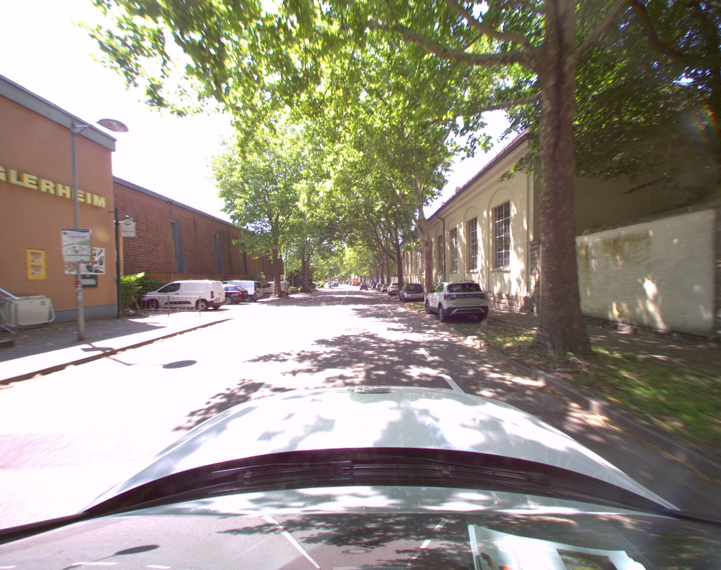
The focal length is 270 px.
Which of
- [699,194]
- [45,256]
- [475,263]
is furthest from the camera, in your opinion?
[475,263]

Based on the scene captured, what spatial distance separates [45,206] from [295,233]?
1870 centimetres

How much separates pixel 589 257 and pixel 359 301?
16.8m

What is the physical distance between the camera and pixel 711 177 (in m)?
5.10

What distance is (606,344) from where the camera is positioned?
5775 mm

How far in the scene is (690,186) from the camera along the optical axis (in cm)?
579

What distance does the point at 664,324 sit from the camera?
20.1 feet

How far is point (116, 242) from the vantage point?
11.6m

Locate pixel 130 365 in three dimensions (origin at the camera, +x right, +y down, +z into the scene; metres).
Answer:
(-4.77, 1.63, 5.47)

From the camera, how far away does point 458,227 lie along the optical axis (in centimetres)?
1933

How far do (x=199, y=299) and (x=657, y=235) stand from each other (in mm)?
19130

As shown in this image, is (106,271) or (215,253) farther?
(215,253)

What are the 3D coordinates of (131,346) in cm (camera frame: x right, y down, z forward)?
(-596, 158, 685)

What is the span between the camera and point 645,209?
11085mm

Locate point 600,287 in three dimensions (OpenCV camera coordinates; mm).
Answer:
(6818, 126, 7826)

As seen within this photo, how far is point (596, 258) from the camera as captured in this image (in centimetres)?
794

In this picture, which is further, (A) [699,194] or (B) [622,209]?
(B) [622,209]

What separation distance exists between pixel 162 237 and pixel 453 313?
19804mm

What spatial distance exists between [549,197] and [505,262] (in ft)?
33.7

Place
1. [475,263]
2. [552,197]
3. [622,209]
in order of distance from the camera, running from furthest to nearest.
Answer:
[475,263], [622,209], [552,197]

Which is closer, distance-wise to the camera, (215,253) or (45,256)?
(45,256)

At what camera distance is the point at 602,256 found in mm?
7717

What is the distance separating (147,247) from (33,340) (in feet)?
38.5
